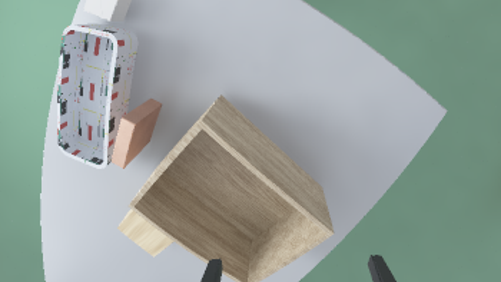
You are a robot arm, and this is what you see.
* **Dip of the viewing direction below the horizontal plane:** 66°
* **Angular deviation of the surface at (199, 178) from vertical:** 90°
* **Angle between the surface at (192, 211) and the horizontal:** 90°
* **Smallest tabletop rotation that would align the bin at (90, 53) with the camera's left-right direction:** 74°
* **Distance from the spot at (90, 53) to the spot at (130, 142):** 15.0 centimetres
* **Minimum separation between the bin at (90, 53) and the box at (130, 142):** 2.2 centimetres
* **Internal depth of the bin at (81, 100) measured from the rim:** 4.4 centimetres
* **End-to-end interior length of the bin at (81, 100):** 16.7 centimetres
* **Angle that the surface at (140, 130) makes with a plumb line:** 0°
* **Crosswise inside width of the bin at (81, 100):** 7.7 centimetres
